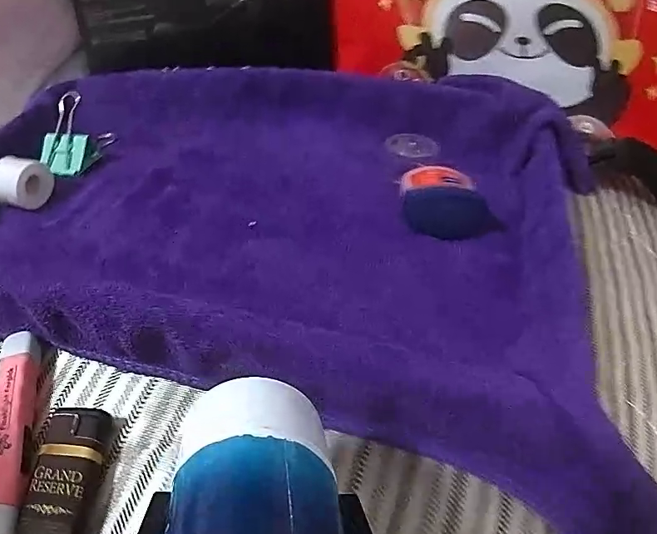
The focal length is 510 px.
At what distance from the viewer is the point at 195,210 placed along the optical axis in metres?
0.248

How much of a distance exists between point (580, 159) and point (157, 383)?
245 mm

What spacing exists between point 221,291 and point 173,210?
70 mm

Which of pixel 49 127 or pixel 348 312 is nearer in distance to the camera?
pixel 348 312

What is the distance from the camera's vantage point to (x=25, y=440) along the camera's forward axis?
145 mm

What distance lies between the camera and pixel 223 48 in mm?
350

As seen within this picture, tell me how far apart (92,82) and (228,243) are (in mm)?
210

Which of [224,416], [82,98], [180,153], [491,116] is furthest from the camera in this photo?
[82,98]

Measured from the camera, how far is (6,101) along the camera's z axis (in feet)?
1.190

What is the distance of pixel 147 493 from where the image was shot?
14.0 centimetres

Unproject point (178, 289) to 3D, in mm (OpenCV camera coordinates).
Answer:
(-62, 9, 205)

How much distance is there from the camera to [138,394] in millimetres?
170

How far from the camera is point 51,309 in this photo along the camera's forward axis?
0.534ft

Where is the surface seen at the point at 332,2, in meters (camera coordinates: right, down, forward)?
(0.008, -0.175, 0.305)

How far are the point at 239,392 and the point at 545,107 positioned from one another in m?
0.233

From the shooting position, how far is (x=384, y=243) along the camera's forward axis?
225 millimetres

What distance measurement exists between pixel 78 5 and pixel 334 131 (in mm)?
243

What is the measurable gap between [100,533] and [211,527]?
82 millimetres

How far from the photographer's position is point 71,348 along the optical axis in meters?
0.177

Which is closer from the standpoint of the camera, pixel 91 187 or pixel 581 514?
pixel 581 514

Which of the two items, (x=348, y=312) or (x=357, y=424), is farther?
(x=348, y=312)

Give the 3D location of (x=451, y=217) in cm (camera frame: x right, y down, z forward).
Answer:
(5.4, -2.3, 22.3)

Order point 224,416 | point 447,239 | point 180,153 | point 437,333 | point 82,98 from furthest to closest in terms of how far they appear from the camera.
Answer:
point 82,98 > point 180,153 > point 447,239 > point 437,333 > point 224,416
